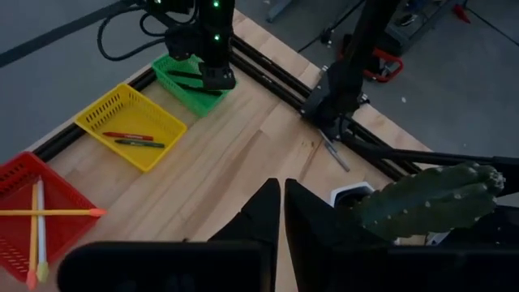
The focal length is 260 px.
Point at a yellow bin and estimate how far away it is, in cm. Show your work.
Position in the image: (123, 113)
Edge pixels: (113, 149), (148, 99)
Apparent size = sqrt((148 - 113)^2 + (149 - 99)^2) = 61 px
Physical size: about 11.4 cm
Depth = focal length * physical size / apparent size = 260 * 11.4 / 61 = 48.6 cm
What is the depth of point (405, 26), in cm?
209.5
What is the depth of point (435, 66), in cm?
264.8
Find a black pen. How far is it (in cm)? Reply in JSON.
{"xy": [128, 142], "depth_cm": 49.0}
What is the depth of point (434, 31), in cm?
297.4
